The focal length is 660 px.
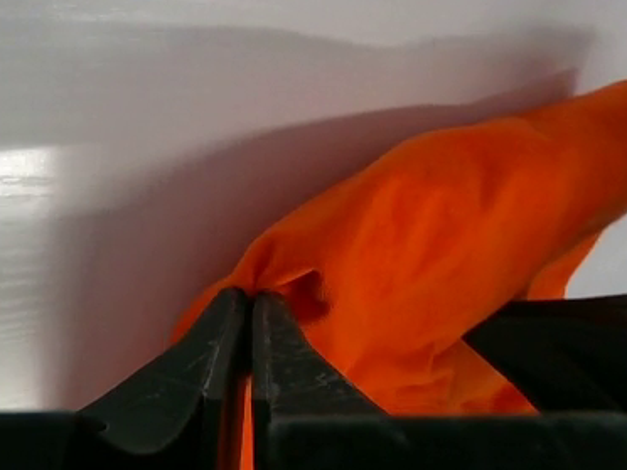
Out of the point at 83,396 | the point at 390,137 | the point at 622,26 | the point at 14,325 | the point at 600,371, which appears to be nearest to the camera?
the point at 14,325

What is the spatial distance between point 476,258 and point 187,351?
0.456 ft

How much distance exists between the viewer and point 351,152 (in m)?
0.216

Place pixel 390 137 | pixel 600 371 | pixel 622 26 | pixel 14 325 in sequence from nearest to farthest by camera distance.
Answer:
pixel 14 325 < pixel 390 137 < pixel 600 371 < pixel 622 26

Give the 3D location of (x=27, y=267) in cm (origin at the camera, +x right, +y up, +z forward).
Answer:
(-7.2, -0.8, 16.3)

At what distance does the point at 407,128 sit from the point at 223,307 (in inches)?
4.79

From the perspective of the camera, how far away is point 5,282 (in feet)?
0.528

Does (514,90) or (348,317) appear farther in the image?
(514,90)

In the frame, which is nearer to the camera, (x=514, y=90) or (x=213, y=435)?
(x=213, y=435)

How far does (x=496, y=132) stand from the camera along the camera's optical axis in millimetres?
220

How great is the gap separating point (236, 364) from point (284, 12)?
9.7cm

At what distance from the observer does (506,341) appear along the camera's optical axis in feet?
0.844

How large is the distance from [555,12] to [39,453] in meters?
0.252

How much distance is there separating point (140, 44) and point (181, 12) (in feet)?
0.040

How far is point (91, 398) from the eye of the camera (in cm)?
20.2

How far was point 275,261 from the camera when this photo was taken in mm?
160

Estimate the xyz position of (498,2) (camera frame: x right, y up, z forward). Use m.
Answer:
(0.061, 0.077, 0.221)

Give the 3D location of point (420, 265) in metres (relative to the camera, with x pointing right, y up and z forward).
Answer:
(0.033, -0.009, 0.207)

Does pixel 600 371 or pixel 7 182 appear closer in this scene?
pixel 7 182

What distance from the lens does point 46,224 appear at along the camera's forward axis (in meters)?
0.159

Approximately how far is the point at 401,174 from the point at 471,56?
6.3 cm

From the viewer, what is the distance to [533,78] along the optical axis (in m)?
0.259

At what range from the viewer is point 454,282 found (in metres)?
0.221
